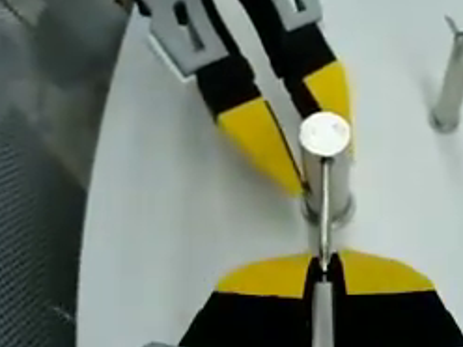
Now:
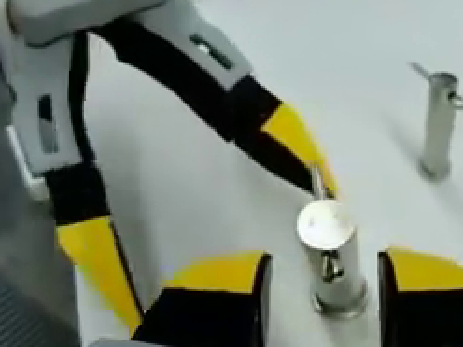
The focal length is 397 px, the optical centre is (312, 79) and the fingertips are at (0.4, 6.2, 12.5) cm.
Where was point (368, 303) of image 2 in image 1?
[350, 219]
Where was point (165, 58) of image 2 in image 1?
out of view
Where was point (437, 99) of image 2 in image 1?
[458, 57]
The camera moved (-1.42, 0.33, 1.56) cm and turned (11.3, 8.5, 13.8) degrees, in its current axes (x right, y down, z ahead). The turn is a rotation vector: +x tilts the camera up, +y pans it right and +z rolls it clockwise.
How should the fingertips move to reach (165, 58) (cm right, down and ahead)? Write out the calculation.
Match in image 1: out of view, so can't triangulate
Depth by eye: about 18.2 cm
Right of the camera: about -7.1 cm
Down from the camera: about -1.0 cm
Offset = (right, down, depth) - fingertips = (-7.1, -1.0, 18.2) - (0.4, 6.2, 12.5) = (-7.5, -7.2, 5.7) cm
Is that point where the fingertips would close? no
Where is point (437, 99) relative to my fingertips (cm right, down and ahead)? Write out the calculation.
Match in image 1: (458, 57)
Lens distortion: small
With the camera's turn undone = (458, 57) rotated by (-11.3, -8.5, -13.8) degrees = (395, 108)
Disparity in x = 395 - 437 = -42 px
Pixels from centre = 395 - 312 = 83 px
Depth = (focal length * move right - pixels from centre * move ahead) / disparity = (397 * (-1.42) - 83 * 1.56) / (-42) = (-563.74 - 129.48) / (-42) = -693.22 / (-42) = 16.5 cm
Right of the camera: about 5.4 cm
Down from the camera: about 0.9 cm
Offset = (right, down, depth) - fingertips = (5.4, 0.9, 16.5) - (0.4, 6.2, 12.5) = (5.0, -5.3, 4.0) cm
Is that point where the fingertips would close? no
